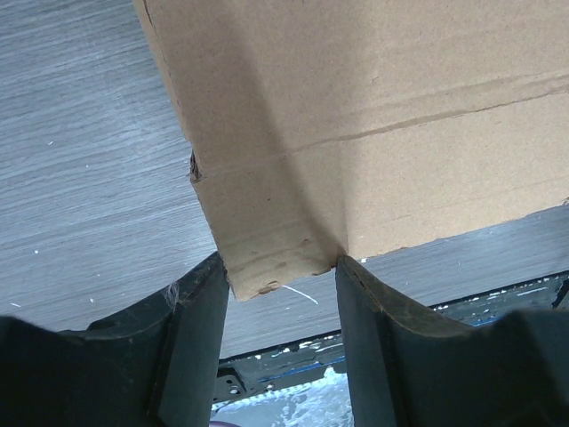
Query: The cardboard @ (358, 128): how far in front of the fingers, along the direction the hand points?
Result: 1.5 cm in the pointing direction.
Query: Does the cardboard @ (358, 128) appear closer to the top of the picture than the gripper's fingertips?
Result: Yes.
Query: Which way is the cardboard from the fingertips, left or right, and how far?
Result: My estimate is 2.7 cm right.
